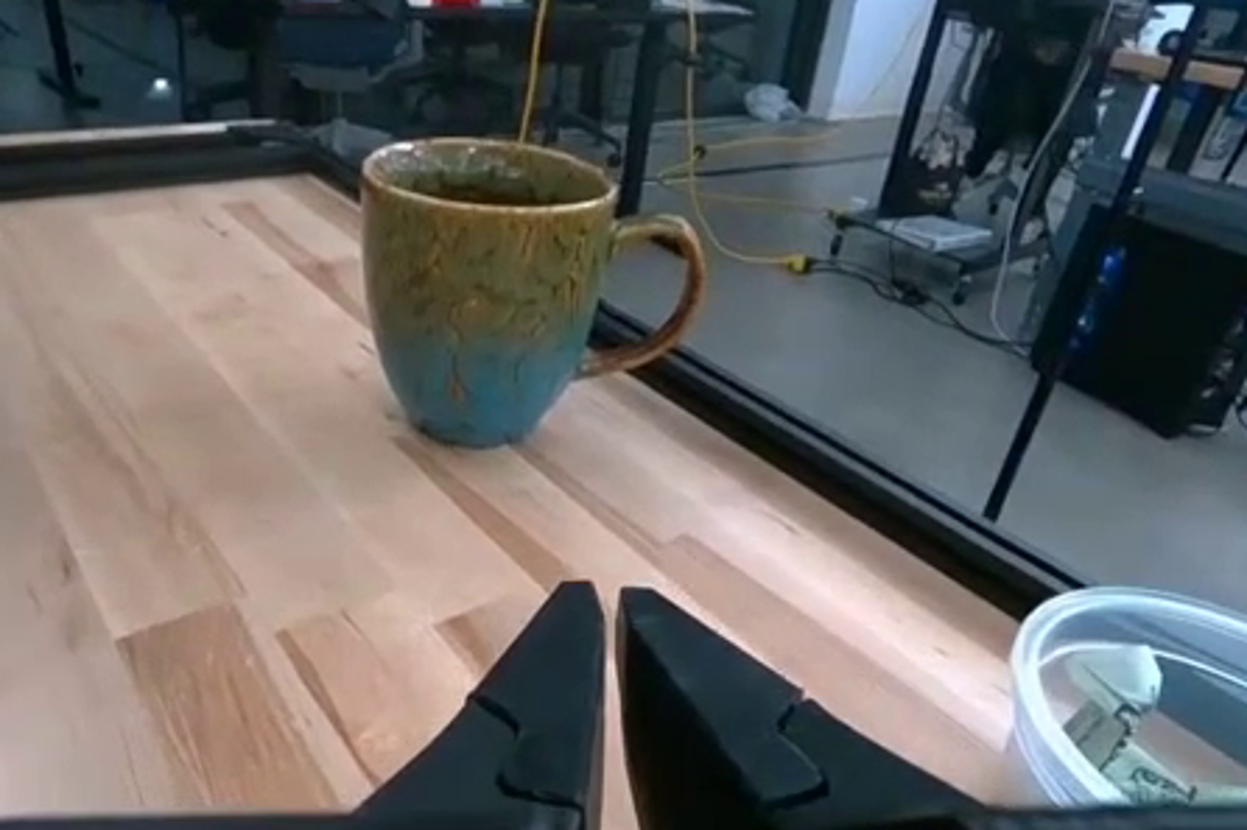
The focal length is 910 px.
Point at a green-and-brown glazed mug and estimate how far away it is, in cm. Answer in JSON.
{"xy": [496, 233], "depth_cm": 33.1}
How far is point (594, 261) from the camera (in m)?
0.363
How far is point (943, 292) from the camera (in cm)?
319.3
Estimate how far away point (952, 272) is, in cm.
323.7
